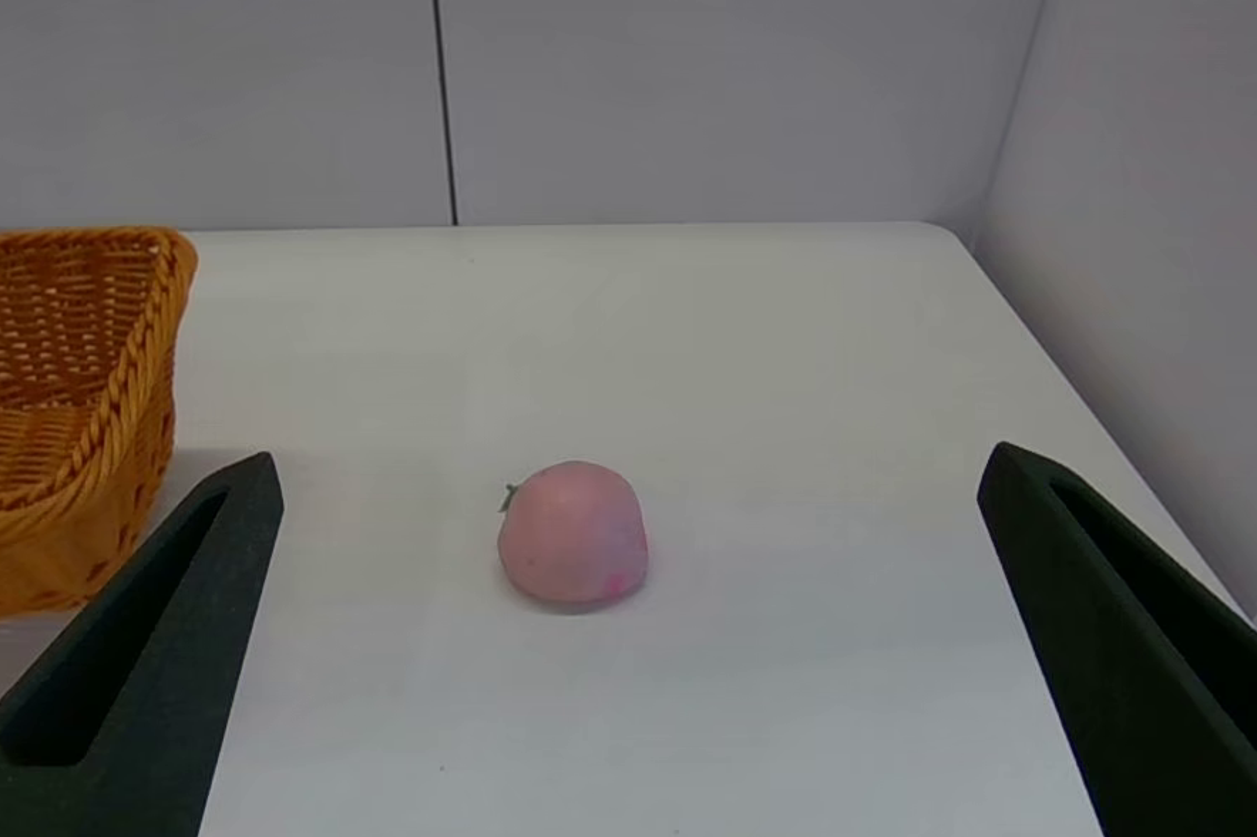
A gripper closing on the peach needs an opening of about 5.7 centimetres.
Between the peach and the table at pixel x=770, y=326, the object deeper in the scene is the table.
